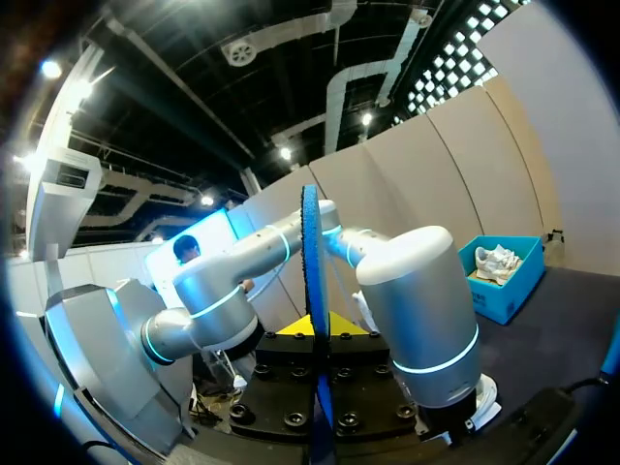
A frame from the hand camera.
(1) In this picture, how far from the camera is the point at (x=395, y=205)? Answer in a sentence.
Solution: Measured from the camera, the point at (x=395, y=205) is 1983 mm away.
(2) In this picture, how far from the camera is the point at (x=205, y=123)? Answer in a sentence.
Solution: Measured from the camera, the point at (x=205, y=123) is 3565 mm away.
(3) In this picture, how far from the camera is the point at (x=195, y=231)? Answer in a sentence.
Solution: Measured from the camera, the point at (x=195, y=231) is 1619 mm away.
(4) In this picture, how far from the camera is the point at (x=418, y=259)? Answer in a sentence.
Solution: Measured from the camera, the point at (x=418, y=259) is 134 mm away.
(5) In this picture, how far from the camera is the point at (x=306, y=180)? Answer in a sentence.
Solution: Measured from the camera, the point at (x=306, y=180) is 1958 mm away.
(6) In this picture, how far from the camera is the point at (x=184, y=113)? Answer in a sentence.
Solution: Measured from the camera, the point at (x=184, y=113) is 2888 mm away.
